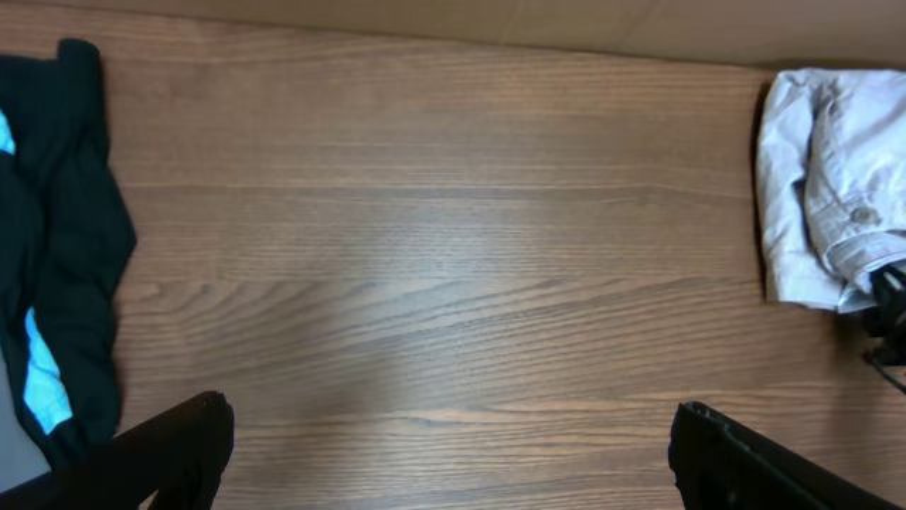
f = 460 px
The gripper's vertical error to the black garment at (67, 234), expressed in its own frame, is 73mm down.
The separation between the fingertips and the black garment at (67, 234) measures 418mm.
